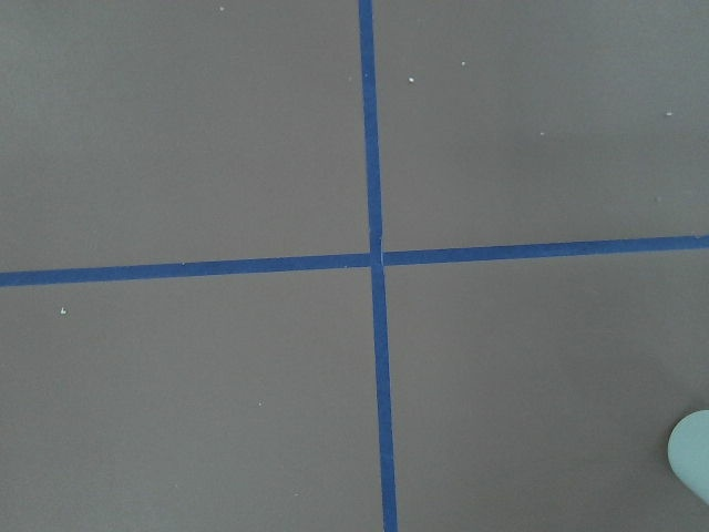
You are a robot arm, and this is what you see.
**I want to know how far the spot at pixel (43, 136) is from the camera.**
14.2 inches.

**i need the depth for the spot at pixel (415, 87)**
14.4 inches.

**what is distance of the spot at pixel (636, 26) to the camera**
14.6 inches.

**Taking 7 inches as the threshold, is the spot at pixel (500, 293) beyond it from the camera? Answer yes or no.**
Yes.

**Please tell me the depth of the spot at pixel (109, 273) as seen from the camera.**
14.2 inches.

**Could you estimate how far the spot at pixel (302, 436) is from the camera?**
14.2 inches.

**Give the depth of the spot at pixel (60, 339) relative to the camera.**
14.1 inches.

